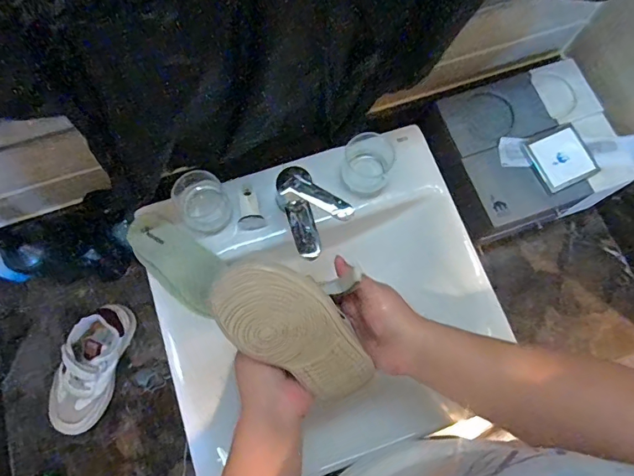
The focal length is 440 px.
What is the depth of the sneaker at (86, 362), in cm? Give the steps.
Opposite edges: (110, 304), (64, 434)
Real span parallel to the image plane ≈ 21.8 cm
Span in the image = sqrt((110 - 64)^2 + (434 - 304)^2) = 138 px
Distance from the camera = focal length * real span / span in the image = 440 * 21.8 / 138 = 69.5 cm
